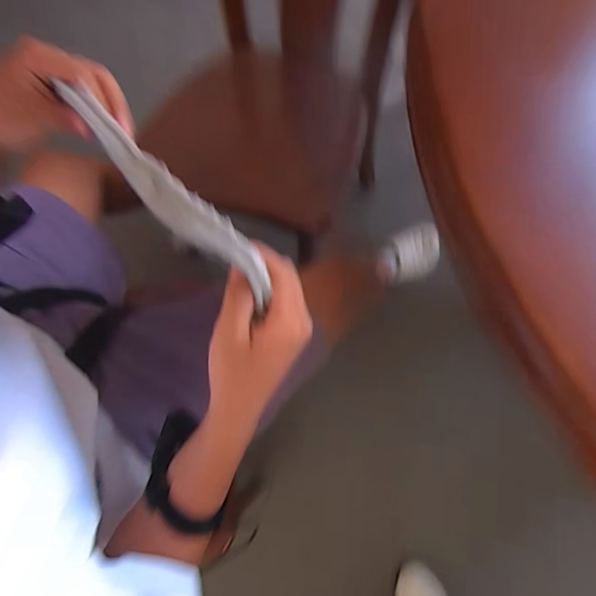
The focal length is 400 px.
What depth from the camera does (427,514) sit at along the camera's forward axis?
3.970ft

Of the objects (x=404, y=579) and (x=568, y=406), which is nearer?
(x=568, y=406)

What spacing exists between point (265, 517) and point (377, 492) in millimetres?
362

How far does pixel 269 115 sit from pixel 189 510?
92.3 centimetres

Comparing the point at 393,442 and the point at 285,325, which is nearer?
the point at 285,325

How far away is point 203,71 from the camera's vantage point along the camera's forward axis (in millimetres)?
947

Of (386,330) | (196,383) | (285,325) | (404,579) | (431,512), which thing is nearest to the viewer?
(285,325)

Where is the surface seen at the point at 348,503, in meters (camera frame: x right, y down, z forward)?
(0.158, 0.645, 1.271)

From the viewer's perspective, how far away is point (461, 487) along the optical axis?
1.247 meters

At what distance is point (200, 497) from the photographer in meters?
0.340

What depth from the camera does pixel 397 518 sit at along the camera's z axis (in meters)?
1.219

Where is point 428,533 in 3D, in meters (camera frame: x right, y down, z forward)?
(0.380, 0.683, 1.173)

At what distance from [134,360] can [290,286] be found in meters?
0.287

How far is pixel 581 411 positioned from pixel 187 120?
103.1cm

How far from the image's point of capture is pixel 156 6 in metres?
1.425

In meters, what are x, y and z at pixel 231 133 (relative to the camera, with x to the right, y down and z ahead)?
(-0.172, -0.424, 1.044)

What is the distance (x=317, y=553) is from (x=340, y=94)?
1243 millimetres

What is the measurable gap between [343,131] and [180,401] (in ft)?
2.597

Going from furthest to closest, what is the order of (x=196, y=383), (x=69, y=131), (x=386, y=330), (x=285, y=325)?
1. (x=386, y=330)
2. (x=196, y=383)
3. (x=69, y=131)
4. (x=285, y=325)

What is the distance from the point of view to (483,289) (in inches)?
16.52

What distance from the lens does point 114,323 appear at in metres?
0.546

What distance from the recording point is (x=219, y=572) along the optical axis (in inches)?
45.09

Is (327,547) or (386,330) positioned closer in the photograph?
(386,330)
